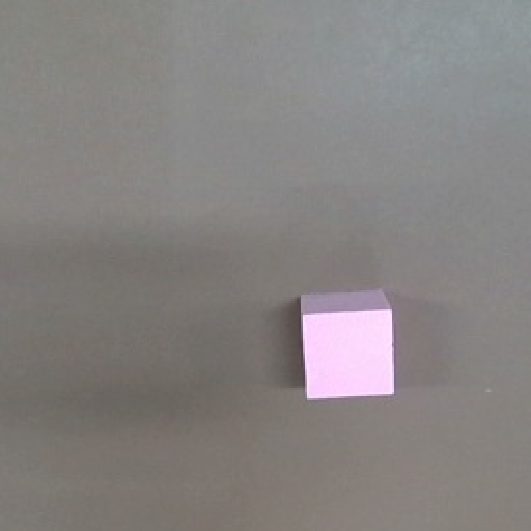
The distance from the camera to the loose pink block is 0.545 meters.
From the image, the width of the loose pink block is estimated at 0.062 meters.
